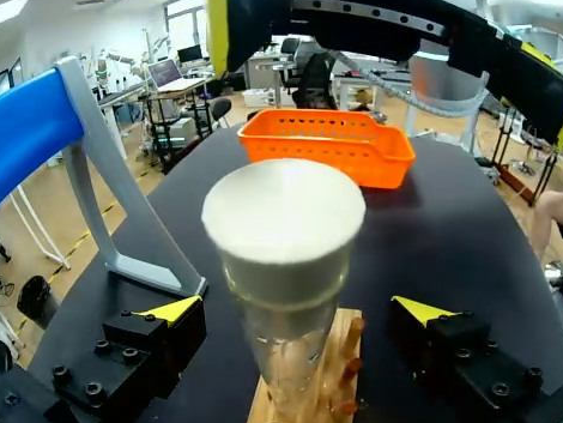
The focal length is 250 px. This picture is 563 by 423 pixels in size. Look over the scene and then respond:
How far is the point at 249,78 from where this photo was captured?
3640 millimetres

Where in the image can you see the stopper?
(283, 222)

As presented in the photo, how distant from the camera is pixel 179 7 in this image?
4054 mm

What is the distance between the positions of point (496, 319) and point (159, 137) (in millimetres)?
2676

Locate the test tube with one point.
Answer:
(285, 355)

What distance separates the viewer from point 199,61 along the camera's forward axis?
4560 millimetres

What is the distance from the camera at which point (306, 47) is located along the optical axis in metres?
2.545

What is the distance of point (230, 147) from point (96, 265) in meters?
0.390

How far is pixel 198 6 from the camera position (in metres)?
4.055

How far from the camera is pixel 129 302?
0.263 m

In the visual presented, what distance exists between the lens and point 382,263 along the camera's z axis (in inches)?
11.37

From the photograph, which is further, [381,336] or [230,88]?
[230,88]

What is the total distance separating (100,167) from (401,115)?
143.26 inches

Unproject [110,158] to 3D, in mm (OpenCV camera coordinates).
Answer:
(-143, -43, 174)

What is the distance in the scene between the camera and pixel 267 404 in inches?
6.46

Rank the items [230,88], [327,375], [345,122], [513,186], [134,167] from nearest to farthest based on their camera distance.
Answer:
[327,375] < [345,122] < [513,186] < [134,167] < [230,88]

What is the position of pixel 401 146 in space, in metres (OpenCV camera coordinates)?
(0.223, -0.120, 0.425)

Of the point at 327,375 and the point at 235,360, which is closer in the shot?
the point at 327,375

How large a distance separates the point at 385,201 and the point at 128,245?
0.410 m
